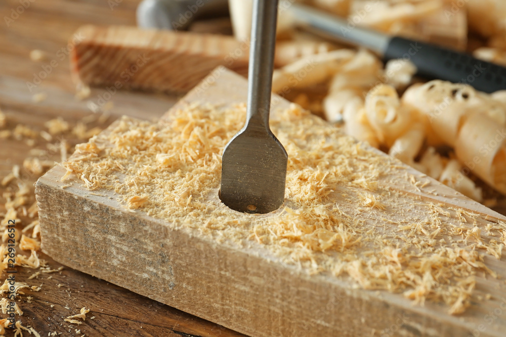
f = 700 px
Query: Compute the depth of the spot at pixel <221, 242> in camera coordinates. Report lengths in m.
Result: 0.246 m
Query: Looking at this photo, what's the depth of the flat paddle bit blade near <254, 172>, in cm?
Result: 25.8 cm
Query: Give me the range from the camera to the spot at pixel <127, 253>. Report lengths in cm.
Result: 26.1 cm
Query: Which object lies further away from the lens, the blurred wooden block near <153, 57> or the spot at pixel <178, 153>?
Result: the blurred wooden block near <153, 57>
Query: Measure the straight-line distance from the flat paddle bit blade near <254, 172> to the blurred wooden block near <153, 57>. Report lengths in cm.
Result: 14.5 cm
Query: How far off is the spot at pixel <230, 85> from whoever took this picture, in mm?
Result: 327 mm
